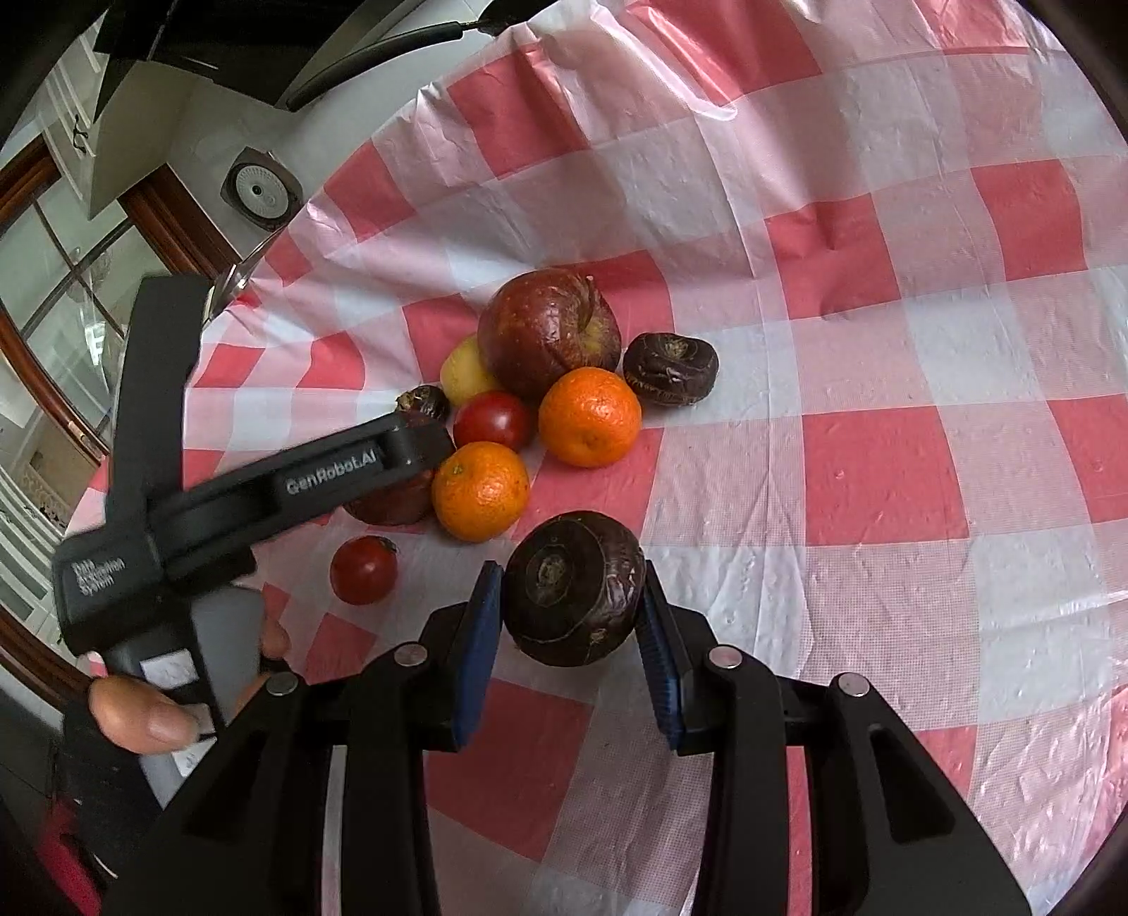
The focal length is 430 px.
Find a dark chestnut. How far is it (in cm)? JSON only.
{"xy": [575, 589], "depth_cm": 9.8}
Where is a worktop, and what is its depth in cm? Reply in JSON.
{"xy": [882, 353], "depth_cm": 13.8}
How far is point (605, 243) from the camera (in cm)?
18.3
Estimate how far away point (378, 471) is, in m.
0.122
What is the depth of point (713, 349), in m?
0.172
